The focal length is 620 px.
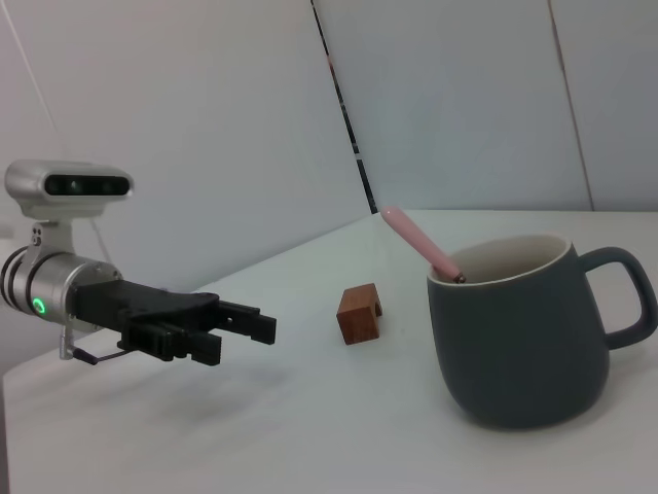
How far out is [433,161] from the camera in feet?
2.85

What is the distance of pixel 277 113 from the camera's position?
931 mm

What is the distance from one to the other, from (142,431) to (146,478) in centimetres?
7.4

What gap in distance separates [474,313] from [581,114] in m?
0.41

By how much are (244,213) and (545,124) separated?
0.44 meters

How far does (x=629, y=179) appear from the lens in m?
0.64

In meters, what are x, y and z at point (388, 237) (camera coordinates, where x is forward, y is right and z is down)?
(0.846, 0.071, -0.015)

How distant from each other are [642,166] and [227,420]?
0.46 meters

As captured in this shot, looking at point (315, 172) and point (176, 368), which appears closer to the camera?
point (176, 368)

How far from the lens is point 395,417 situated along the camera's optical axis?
389mm

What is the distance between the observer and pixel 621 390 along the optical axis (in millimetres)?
348

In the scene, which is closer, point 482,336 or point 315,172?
point 482,336

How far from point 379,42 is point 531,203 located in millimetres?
305

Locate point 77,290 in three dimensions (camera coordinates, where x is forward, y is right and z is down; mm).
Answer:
(455, -187, 31)

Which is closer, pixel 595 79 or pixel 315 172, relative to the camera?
pixel 595 79

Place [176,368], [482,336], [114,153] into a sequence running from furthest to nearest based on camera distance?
1. [114,153]
2. [176,368]
3. [482,336]

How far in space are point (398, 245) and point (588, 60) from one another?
301 mm

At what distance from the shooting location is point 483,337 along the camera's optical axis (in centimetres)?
32.9

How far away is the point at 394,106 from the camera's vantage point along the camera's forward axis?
886mm

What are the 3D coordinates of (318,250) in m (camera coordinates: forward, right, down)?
(0.900, -0.026, 0.003)

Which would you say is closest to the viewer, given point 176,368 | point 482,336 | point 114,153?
point 482,336

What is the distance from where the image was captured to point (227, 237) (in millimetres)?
920

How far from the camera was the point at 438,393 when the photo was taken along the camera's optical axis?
402 mm
